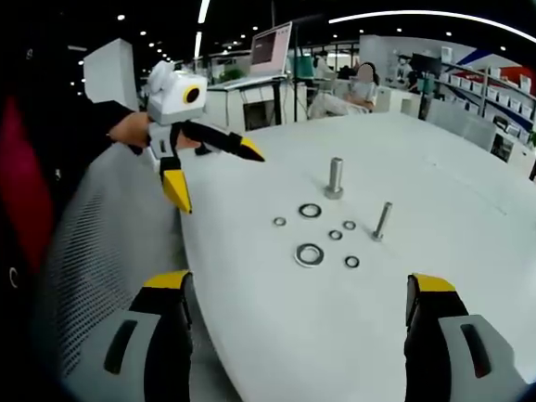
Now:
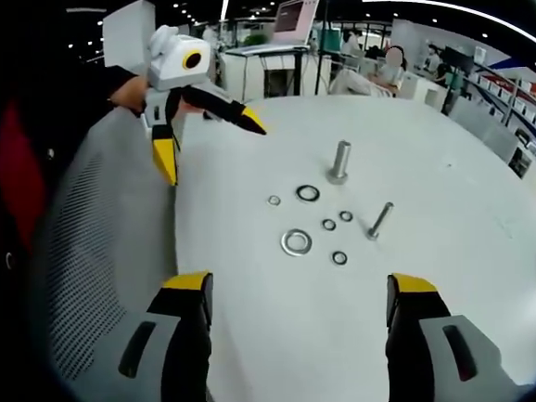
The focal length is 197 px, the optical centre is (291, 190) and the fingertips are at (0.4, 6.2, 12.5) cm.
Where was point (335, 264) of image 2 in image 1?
[349, 268]
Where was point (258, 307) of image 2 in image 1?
[284, 319]
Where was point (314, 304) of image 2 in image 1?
[337, 307]
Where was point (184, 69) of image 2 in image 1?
[184, 103]
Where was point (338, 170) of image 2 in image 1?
[335, 185]
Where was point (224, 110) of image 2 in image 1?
[223, 142]
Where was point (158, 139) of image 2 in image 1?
[168, 170]
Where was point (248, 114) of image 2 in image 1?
[246, 144]
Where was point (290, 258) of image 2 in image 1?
[306, 270]
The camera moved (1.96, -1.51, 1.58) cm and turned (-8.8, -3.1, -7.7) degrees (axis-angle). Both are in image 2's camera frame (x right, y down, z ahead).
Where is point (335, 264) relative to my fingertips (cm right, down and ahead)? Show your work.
Match in image 1: (349, 268)
Lens distortion: too large to triangulate
Estimated depth ≈ 20.4 cm
Right of the camera ≈ 4.9 cm
Down from the camera ≈ 8.2 cm
From the fingertips = (right, down, depth) - fingertips = (4.9, 8.2, 20.4) - (0.4, 6.2, 12.5) = (4.5, 2.0, 7.9) cm
Between the fingers? no
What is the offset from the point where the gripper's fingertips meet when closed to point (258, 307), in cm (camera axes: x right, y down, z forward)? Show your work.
Match in image 1: (284, 319)
Lens distortion: too large to triangulate
Estimated depth ≈ 16.5 cm
Right of the camera ≈ -3.2 cm
Down from the camera ≈ 11.4 cm
From the fingertips = (right, down, depth) - fingertips = (-3.2, 11.4, 16.5) - (0.4, 6.2, 12.5) = (-3.6, 5.2, 4.0) cm
Between the fingers? no
